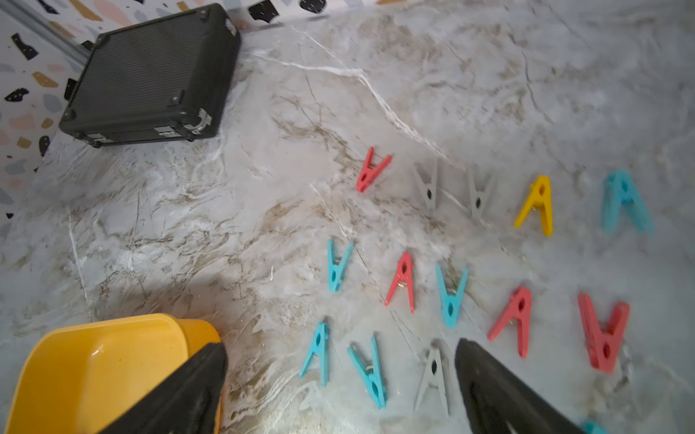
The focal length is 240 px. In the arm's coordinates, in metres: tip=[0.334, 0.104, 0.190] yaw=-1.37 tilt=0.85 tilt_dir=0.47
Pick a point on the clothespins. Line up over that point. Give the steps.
Clothespins: pixel (400, 276)
Going straight down, the gripper lands at: (391, 327)
Gap right in the picture ~ 0.013 m
Gap up in the picture ~ 0.046 m
Picture right, in the arm's axes = (cos(yaw), sin(yaw)) = (cos(-1.37), sin(-1.37)) = (0.199, -0.980)
Picture up, in the arm's axes = (-sin(yaw), cos(yaw)) = (0.980, 0.199)
Move = gap right * picture right + gap up * picture up = 0.013 * (0.199, -0.980) + 0.046 * (0.980, 0.199) = (0.048, -0.004) m
Target = tip + move = (0.334, 0.104) + (0.048, -0.004) = (0.382, 0.100) m
Distance to move = sqrt(0.048**2 + (-0.004)**2) = 0.048 m
Lined up to begin with (within 0.02 m)? 0.048 >= 0.02, so no
